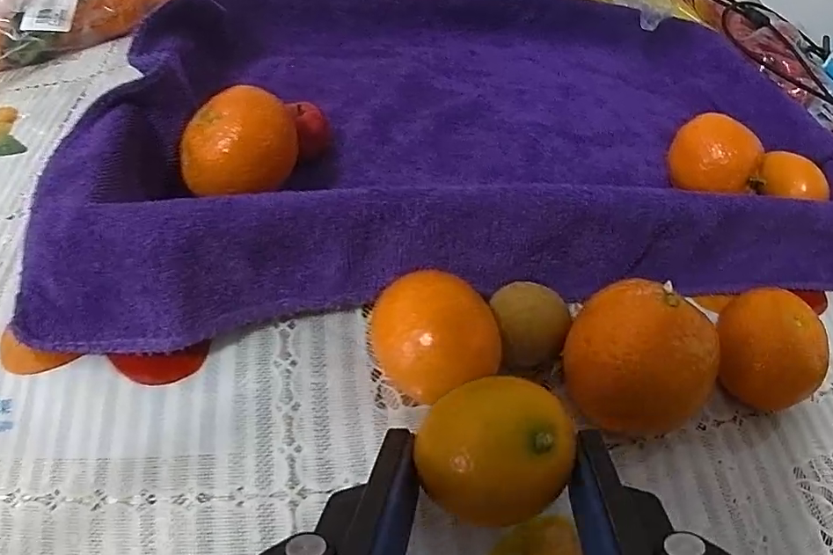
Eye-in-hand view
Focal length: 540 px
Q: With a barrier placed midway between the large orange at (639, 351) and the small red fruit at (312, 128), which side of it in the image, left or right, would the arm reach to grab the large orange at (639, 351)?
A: right
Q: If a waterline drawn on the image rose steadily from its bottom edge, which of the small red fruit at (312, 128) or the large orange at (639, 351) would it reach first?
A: the large orange
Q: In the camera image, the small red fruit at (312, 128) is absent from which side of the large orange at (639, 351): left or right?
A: right
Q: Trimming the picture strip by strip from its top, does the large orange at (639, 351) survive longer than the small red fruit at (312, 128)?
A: yes
